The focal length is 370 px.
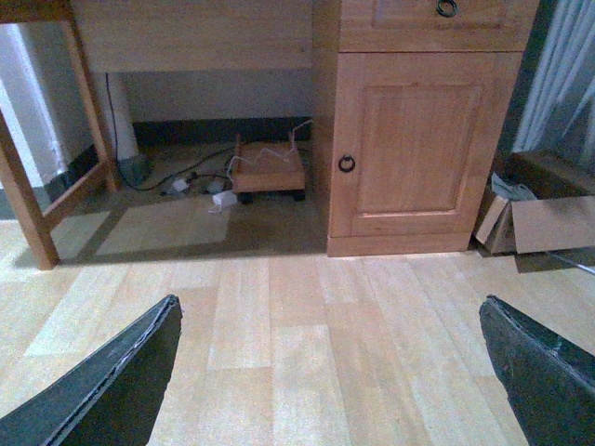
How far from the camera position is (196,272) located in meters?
0.985

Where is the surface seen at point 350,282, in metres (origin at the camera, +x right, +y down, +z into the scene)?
(0.134, 0.140, 0.949)

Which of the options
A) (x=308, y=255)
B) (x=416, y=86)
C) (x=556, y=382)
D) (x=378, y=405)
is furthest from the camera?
(x=308, y=255)

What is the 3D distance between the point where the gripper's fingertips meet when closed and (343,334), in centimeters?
73.8

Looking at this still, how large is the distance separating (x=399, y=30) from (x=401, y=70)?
78mm

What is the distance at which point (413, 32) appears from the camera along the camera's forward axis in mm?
763

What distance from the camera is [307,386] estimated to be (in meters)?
0.693

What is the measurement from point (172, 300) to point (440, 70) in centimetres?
86.1

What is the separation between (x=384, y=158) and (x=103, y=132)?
104.3 cm

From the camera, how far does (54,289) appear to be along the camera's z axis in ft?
3.075

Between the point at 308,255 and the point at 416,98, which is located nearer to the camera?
the point at 416,98

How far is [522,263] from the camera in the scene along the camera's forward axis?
97.8cm

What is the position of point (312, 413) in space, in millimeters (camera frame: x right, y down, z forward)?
(26, 326, 646)

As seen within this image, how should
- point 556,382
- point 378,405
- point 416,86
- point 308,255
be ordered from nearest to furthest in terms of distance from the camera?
point 556,382 → point 378,405 → point 416,86 → point 308,255

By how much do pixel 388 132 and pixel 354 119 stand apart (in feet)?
0.273

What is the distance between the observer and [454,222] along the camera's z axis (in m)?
0.952

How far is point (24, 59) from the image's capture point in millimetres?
1084

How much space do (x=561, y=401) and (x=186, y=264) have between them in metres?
1.010

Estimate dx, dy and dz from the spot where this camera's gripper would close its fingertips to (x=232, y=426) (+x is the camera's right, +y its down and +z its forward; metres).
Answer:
(-0.118, 0.316, 0.522)

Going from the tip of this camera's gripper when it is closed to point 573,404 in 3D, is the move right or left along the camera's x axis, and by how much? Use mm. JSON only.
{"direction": "right", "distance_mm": 45}

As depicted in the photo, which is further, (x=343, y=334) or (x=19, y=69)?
(x=19, y=69)

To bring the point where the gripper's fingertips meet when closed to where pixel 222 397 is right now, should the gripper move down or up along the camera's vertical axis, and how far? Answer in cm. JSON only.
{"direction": "down", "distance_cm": 28.9}

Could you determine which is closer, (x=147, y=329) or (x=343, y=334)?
(x=147, y=329)

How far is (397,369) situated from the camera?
723 millimetres

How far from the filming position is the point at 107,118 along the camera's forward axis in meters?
1.358

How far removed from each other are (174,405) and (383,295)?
52.1 cm

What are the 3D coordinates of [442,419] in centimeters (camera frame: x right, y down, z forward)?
(25.1, 33.2, 63.4)
